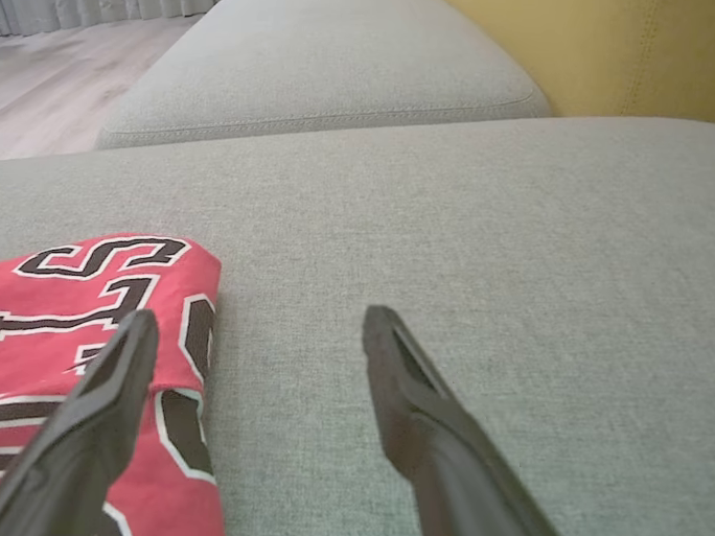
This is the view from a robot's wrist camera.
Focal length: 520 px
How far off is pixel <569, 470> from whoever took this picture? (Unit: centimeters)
approximately 18.1 centimeters
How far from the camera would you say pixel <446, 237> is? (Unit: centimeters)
approximately 28.3 centimeters
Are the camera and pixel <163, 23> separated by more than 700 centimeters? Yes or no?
no
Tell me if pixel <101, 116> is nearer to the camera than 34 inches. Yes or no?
no
